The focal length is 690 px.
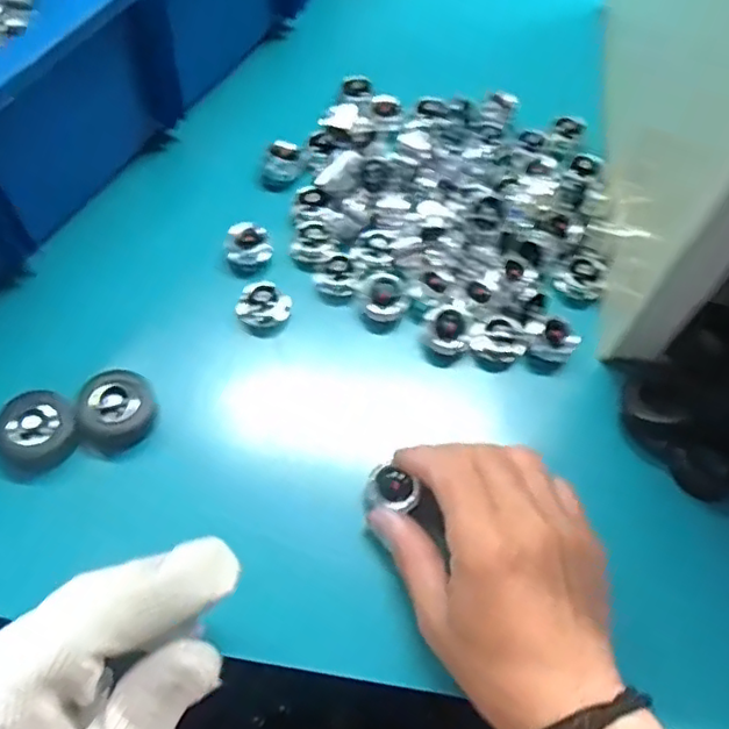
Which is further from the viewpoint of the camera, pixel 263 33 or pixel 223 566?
pixel 263 33

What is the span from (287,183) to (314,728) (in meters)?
0.764

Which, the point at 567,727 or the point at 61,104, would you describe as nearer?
the point at 567,727

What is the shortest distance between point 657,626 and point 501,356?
202 mm

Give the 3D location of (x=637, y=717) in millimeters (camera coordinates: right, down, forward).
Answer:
(99, 128, 256)

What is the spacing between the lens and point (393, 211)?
400 mm

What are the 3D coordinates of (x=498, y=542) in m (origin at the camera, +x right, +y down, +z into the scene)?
(0.050, 0.067, 0.262)

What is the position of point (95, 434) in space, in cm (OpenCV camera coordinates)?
(-12.8, 3.3, 32.2)

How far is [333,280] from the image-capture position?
383 millimetres

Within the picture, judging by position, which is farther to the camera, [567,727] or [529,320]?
[529,320]

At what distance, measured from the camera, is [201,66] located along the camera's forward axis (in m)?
0.437

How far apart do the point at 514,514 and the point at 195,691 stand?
0.133m

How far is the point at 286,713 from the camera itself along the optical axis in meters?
0.900

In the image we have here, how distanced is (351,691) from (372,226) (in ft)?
2.431

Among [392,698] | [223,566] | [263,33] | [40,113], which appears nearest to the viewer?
[223,566]

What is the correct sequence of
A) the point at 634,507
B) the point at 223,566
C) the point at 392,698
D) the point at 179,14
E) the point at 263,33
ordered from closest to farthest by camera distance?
the point at 223,566 → the point at 179,14 → the point at 634,507 → the point at 263,33 → the point at 392,698

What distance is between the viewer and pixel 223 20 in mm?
437

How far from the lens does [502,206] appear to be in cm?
38.1

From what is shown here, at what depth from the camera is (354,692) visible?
0.927 meters

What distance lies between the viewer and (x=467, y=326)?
1.225 feet

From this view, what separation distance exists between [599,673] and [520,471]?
0.264 feet

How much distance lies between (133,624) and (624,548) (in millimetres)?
324

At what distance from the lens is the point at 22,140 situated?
0.339 meters
